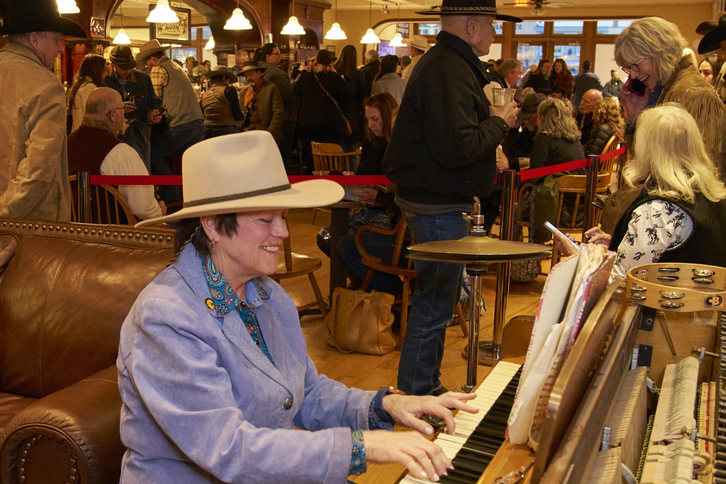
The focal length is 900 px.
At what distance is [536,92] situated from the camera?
9006 mm

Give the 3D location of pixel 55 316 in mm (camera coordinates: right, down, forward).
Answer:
(-960, 231, 2695)

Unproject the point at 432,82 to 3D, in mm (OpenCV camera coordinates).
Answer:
(254, -604, 3512)

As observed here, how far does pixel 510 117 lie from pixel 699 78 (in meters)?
0.76

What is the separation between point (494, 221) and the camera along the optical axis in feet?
22.2

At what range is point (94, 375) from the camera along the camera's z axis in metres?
2.49

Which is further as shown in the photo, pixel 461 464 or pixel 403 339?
pixel 403 339

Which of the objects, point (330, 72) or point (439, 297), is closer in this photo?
point (439, 297)

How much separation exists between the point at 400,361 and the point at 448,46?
50.0 inches

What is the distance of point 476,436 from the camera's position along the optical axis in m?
1.73

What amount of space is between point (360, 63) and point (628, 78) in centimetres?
1589

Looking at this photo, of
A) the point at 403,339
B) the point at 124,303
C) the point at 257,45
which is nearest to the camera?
the point at 124,303

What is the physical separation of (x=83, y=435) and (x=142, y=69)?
5081mm

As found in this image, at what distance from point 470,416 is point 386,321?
292cm

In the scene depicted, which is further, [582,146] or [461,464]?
[582,146]

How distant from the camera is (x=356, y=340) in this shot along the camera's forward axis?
185 inches

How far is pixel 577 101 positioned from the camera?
34.9ft

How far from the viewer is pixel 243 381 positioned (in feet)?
5.40

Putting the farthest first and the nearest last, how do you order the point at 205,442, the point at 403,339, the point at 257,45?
the point at 257,45 → the point at 403,339 → the point at 205,442

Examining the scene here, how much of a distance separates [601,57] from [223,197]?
74.6 feet

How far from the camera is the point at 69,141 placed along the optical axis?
15.8 ft

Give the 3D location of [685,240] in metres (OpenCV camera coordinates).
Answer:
(0.91, 0.00, 2.72)

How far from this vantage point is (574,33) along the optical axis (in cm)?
2214
